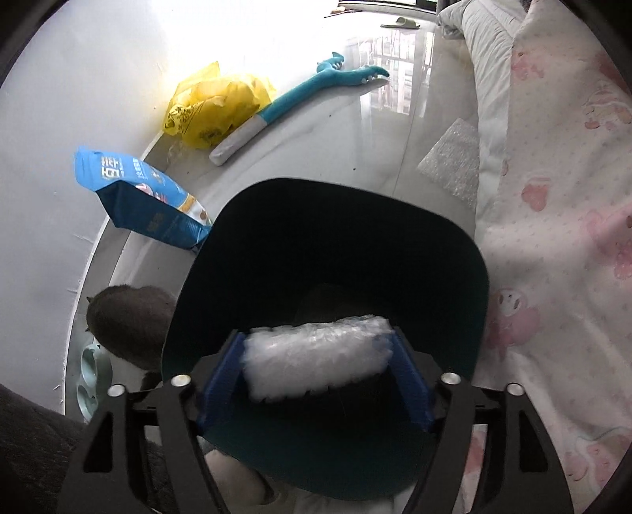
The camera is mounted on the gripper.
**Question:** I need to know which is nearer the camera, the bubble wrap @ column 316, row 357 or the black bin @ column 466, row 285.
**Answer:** Between the bubble wrap @ column 316, row 357 and the black bin @ column 466, row 285, the one closer to the camera is the bubble wrap.

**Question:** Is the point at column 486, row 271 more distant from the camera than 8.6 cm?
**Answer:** yes

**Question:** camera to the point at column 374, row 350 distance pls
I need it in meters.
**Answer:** Looking through the camera, the point at column 374, row 350 is about 0.097 m away.

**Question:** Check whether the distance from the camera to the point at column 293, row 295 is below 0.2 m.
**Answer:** no

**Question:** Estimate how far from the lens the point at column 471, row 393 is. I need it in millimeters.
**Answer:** The point at column 471, row 393 sits 61 mm from the camera.

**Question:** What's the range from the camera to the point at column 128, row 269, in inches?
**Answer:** In this image, the depth of the point at column 128, row 269 is roughly 22.1 in.

